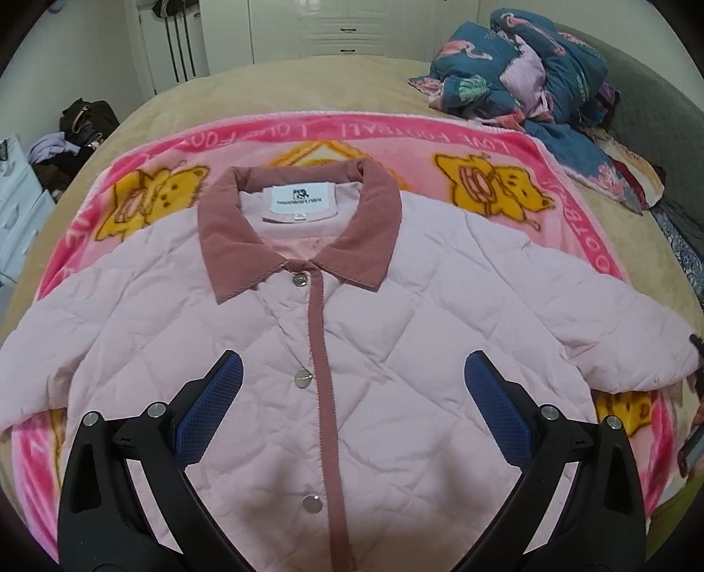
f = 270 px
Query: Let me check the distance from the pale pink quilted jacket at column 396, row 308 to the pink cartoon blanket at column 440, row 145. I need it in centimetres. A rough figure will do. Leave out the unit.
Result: 37
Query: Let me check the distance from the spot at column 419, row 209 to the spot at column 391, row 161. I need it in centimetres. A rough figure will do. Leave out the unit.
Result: 15
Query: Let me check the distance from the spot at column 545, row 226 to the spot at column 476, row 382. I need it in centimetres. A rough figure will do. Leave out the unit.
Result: 37
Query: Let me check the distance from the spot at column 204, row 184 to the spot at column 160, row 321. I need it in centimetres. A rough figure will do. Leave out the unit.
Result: 25
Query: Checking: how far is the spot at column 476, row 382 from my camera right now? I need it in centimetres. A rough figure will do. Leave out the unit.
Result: 10
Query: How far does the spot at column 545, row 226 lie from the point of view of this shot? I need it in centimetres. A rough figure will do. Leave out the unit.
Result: 34
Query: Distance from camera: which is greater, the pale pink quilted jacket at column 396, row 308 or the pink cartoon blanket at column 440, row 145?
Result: pink cartoon blanket
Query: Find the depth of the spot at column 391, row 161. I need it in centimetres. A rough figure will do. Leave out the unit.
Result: 41
